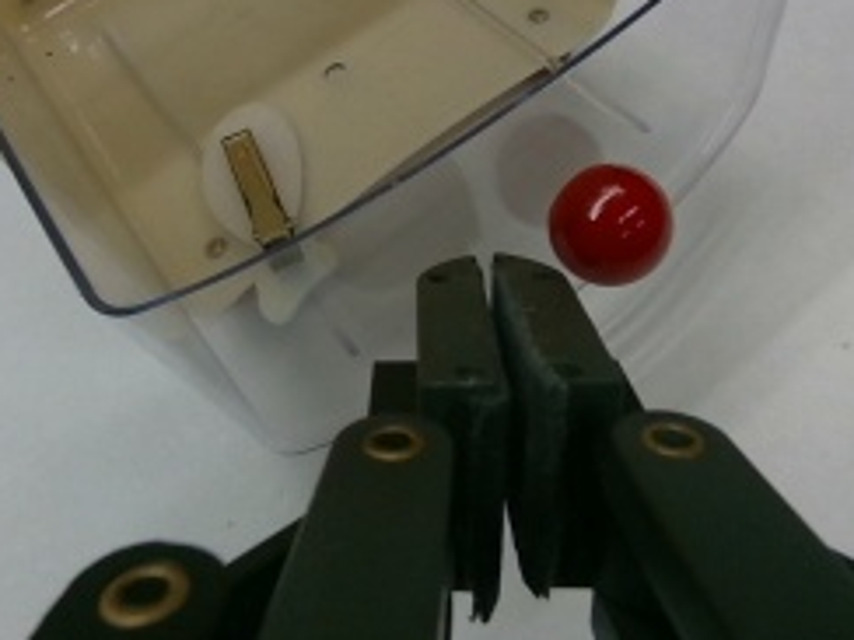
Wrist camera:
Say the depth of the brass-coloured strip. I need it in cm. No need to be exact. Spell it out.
Seventeen centimetres
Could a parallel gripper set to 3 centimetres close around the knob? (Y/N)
Y
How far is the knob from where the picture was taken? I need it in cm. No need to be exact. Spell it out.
Nine centimetres
